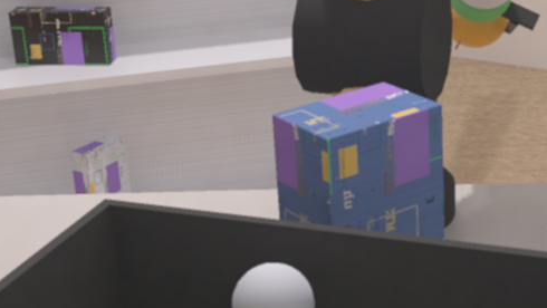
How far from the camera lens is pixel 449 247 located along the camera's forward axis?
2.521 ft

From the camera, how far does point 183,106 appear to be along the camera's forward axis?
2.28 metres

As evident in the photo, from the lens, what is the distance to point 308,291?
76.0 centimetres

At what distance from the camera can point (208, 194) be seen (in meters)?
1.17

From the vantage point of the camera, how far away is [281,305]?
746 millimetres

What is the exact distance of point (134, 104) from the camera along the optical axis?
226.0 cm

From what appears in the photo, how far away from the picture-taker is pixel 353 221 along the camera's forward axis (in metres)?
0.87

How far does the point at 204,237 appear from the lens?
0.84 meters

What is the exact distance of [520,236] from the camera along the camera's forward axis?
1043mm

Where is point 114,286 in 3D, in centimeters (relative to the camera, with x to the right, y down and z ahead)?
(-10.7, 9.0, 87.6)
